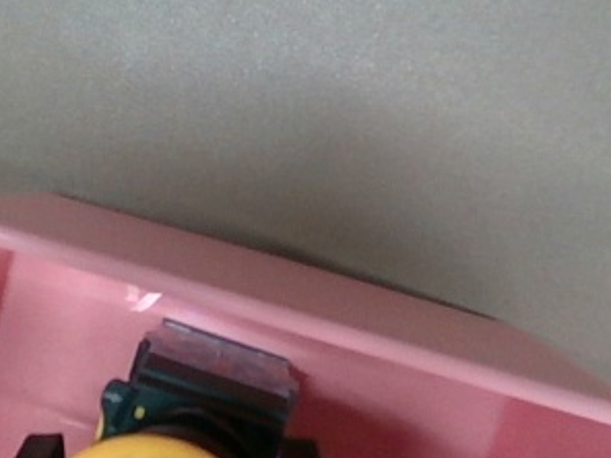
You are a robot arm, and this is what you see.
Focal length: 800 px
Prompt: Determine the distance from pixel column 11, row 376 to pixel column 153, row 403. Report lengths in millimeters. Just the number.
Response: 64

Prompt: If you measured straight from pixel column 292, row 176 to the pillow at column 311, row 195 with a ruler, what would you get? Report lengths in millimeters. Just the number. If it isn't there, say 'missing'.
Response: missing

